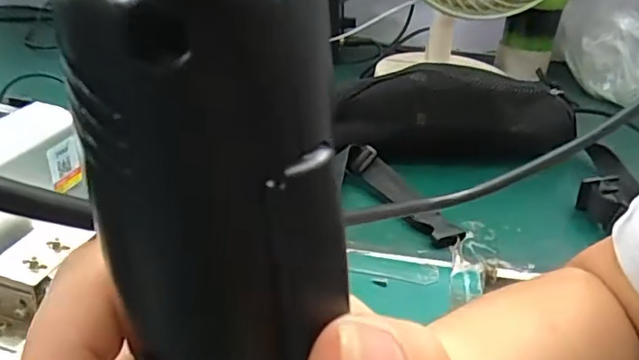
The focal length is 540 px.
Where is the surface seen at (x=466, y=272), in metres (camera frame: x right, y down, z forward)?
(0.113, 0.071, 0.415)

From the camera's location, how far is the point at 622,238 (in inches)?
11.12

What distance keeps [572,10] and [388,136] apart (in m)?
0.44

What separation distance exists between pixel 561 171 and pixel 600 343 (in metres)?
0.39

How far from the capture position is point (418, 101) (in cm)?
56.6

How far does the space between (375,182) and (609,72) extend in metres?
0.47

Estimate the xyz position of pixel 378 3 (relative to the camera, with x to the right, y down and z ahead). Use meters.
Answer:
(0.106, -0.317, 0.974)

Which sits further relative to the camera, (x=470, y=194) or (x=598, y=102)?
(x=598, y=102)

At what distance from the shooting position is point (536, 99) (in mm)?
585

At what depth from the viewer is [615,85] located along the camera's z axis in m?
0.75

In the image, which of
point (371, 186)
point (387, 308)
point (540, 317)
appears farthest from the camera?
point (371, 186)

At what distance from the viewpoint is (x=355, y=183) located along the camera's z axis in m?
0.52

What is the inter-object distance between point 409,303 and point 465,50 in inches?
25.87

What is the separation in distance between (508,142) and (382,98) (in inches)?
5.85

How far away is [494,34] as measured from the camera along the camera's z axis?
2.967 ft

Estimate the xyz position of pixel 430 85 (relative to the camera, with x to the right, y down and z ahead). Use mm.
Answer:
(114, -98, 559)

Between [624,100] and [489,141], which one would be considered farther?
[624,100]

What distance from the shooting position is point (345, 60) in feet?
2.80

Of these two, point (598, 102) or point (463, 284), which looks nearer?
point (463, 284)

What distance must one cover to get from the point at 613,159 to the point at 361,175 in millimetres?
282

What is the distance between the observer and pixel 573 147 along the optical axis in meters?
0.30

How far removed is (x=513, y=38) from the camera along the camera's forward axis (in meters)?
0.82

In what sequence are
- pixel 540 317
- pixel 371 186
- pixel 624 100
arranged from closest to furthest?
pixel 540 317
pixel 371 186
pixel 624 100
